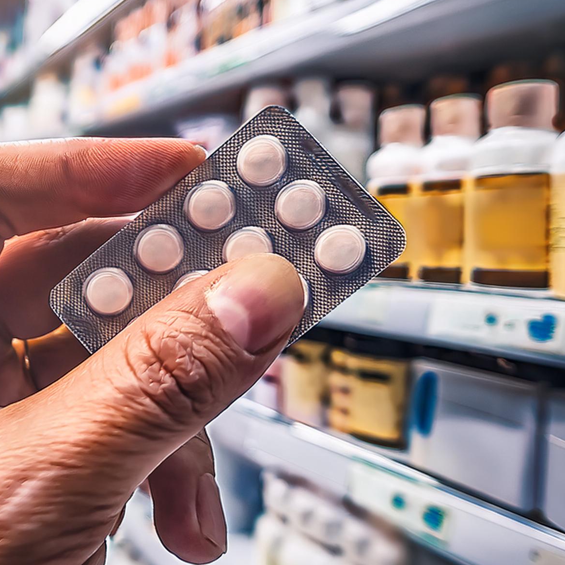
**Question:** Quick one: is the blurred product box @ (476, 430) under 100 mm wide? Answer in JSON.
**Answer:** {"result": true}

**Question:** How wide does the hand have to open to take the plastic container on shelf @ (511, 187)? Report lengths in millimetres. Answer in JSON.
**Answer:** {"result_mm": 45}

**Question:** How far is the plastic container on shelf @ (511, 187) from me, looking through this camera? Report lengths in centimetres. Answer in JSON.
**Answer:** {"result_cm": 40.4}

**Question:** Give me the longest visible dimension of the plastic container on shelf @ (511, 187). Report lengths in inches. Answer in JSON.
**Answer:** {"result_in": 4.2}

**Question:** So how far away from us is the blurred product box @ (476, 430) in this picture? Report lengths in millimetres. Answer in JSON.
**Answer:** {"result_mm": 431}

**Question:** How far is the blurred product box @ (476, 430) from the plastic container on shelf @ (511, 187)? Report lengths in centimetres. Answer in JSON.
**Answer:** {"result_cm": 13.2}

